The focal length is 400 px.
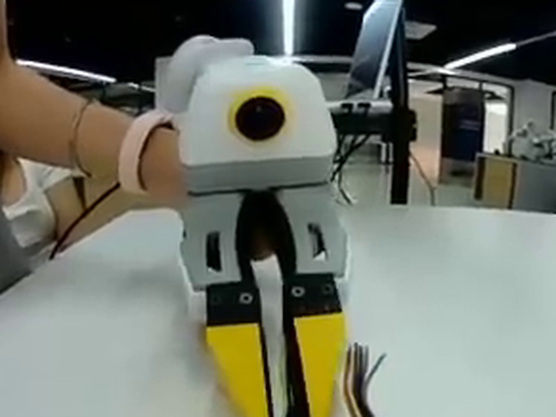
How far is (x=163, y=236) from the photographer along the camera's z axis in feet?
1.45

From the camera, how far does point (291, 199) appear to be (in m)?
0.20

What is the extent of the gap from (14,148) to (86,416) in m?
0.26

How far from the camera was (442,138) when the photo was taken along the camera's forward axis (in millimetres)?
5349

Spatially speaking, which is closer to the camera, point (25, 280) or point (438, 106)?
point (25, 280)

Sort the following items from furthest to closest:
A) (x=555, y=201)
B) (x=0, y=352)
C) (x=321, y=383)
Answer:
(x=555, y=201) > (x=0, y=352) > (x=321, y=383)

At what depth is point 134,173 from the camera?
0.870ft

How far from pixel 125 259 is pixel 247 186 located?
0.677 ft

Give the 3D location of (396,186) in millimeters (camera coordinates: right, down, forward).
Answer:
(230, -48, 772)

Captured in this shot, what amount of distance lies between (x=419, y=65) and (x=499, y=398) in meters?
6.13

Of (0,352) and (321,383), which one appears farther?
(0,352)

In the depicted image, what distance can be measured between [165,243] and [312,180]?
24.6cm

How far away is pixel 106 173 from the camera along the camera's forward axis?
0.28 m

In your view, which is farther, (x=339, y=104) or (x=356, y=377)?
(x=339, y=104)

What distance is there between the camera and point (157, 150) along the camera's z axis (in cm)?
26.7

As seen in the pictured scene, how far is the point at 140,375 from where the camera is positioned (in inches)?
6.81

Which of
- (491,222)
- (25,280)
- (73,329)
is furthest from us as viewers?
(491,222)

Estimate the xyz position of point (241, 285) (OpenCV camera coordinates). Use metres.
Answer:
(-0.015, 0.032, 0.167)

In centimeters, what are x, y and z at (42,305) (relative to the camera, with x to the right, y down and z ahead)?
(-17.4, 6.3, 25.7)

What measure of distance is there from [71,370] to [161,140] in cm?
15.9

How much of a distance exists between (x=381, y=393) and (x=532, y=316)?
144 millimetres

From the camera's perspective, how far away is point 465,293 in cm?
26.7

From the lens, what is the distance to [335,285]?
0.17m
